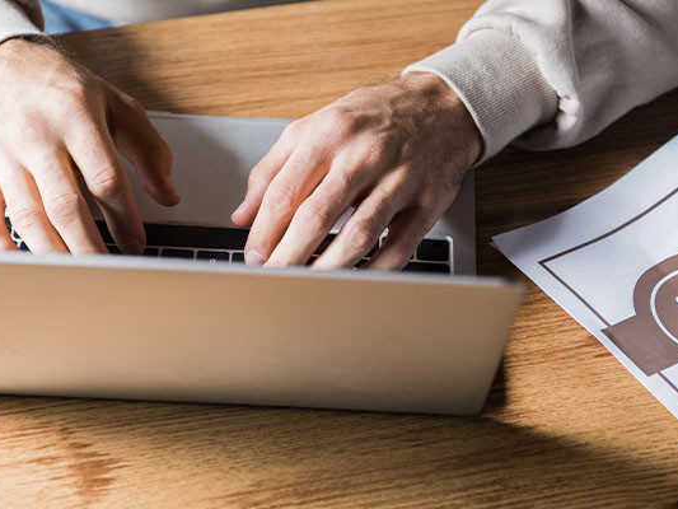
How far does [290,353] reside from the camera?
0.51 meters

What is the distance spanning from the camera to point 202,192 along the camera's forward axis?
690 millimetres

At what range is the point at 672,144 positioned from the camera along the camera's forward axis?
29.2 inches

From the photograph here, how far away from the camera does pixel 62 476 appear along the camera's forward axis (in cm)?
56

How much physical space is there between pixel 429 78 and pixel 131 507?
440mm

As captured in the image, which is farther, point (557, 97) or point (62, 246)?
point (557, 97)

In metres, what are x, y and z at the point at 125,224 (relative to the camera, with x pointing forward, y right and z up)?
(0.63, -0.16, 0.02)

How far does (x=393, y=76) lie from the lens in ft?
2.59

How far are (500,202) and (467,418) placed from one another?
0.21 m

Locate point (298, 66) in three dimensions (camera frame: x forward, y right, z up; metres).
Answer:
(0.81, -0.04, 0.19)

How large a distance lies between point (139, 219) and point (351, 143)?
0.60 ft

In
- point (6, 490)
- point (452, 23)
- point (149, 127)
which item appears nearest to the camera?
point (6, 490)

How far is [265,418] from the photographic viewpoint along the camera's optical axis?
0.59 metres

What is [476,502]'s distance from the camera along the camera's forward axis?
55 cm

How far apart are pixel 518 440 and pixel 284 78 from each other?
0.43 metres

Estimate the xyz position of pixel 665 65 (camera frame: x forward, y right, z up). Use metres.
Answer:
(0.75, 0.31, 0.18)

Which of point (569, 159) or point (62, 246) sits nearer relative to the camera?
point (62, 246)

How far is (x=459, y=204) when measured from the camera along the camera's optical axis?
0.70 m

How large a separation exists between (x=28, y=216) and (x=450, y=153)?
0.34m

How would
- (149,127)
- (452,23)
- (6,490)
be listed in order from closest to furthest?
(6,490) < (149,127) < (452,23)

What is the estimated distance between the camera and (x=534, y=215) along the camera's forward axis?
2.31ft

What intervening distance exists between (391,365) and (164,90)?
407mm
